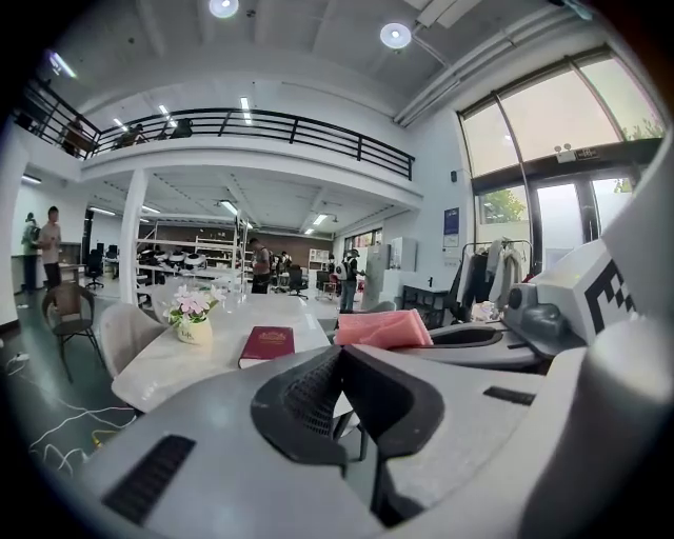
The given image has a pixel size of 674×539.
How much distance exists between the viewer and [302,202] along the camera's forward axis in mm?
4054

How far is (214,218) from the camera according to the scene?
2.03 metres

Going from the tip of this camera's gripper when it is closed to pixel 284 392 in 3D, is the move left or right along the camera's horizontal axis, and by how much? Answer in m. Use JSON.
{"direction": "left", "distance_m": 0.029}

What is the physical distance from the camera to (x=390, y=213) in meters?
3.86

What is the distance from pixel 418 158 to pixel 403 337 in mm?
4233

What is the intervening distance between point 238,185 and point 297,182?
4.694 ft

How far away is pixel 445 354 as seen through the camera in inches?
3.44

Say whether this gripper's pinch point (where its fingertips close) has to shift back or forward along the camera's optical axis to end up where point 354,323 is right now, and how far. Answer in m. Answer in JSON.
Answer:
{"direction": "forward", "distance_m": 0.027}

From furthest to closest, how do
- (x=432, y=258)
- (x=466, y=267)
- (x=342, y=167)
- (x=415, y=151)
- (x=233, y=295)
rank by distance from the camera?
1. (x=415, y=151)
2. (x=432, y=258)
3. (x=342, y=167)
4. (x=466, y=267)
5. (x=233, y=295)

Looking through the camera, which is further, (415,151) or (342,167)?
(415,151)

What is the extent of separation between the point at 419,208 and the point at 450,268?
1.43 meters

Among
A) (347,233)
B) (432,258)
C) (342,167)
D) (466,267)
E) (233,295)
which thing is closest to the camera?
(233,295)

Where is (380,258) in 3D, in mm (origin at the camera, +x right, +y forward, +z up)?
(983, 3564, 209)

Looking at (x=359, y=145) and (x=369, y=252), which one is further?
(x=369, y=252)

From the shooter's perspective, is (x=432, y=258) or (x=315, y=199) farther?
(x=315, y=199)

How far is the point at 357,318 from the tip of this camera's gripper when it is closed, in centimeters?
3.2

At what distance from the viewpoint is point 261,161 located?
6.711 ft

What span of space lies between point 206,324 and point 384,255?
3.36 m

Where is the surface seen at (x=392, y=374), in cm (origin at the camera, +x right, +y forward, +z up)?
(2.5, 6.3, -4.9)

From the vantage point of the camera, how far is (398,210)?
11.682 feet

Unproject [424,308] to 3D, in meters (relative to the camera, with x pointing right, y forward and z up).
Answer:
(1.547, 2.577, -0.737)

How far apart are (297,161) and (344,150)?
1058 millimetres

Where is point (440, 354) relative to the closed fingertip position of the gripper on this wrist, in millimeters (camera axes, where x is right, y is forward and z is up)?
(62, -21, -6)

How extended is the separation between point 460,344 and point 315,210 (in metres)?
4.57

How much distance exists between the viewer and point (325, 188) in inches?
117.31

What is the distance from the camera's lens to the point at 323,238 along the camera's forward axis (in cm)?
517.3

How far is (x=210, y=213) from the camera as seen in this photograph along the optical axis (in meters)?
4.03
